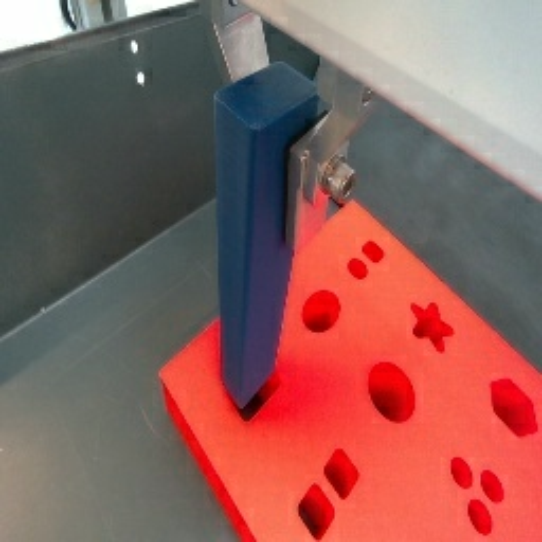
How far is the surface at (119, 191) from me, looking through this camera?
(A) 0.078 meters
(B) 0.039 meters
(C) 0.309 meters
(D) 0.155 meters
C
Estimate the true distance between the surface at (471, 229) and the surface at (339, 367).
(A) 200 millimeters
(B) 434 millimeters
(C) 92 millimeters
A
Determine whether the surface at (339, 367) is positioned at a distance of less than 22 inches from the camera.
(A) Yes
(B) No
A
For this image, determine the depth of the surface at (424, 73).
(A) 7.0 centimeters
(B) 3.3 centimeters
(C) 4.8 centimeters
A
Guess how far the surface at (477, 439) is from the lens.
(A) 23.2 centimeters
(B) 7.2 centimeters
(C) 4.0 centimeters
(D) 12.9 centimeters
A
